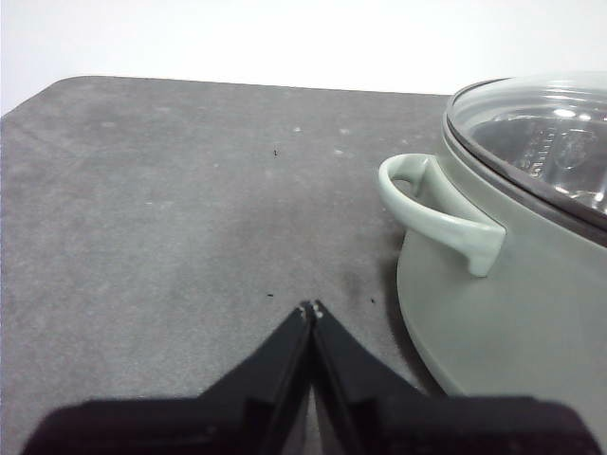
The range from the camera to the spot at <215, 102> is 64.7 cm.
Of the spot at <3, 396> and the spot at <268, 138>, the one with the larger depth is the spot at <268, 138>.
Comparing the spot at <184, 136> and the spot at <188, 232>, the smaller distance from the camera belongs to the spot at <188, 232>.
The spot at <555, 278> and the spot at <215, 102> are 57.8 cm apart.
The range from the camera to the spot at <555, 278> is 15.9 cm.
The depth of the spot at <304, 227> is 37.9 cm.
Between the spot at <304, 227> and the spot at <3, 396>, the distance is 23.6 cm.
